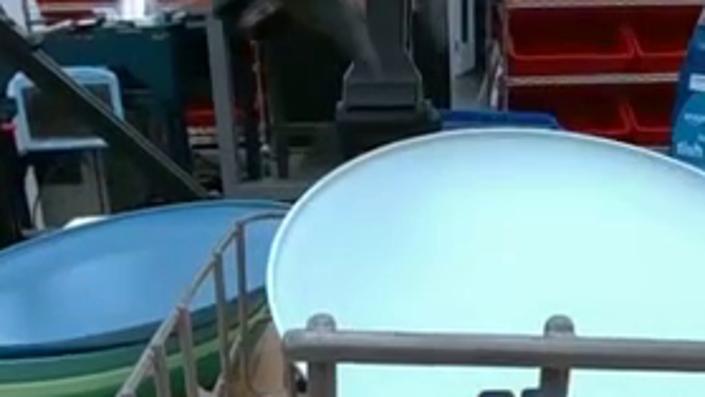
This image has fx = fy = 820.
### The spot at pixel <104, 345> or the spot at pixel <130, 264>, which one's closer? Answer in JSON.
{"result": "spot at pixel <104, 345>"}

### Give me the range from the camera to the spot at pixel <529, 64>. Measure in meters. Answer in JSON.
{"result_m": 3.39}

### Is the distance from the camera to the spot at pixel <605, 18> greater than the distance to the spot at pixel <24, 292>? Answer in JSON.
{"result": true}

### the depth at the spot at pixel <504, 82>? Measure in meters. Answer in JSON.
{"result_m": 3.45}

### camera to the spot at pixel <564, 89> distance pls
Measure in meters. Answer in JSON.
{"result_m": 3.43}

